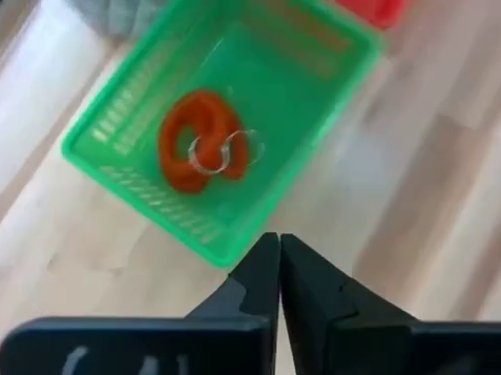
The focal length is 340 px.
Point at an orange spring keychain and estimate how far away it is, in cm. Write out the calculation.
Location: (203, 111)
Edges: (159, 154), (241, 127)
Apparent size = √((241 − 159)² + (154 − 127)²) = 86 px
Real size ≈ 5.6 cm
Depth = focal length × real size ÷ apparent size = 340 × 5.6 ÷ 86 = 22.1 cm
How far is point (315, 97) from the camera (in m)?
0.240
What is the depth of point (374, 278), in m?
0.229
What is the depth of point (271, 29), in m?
0.228
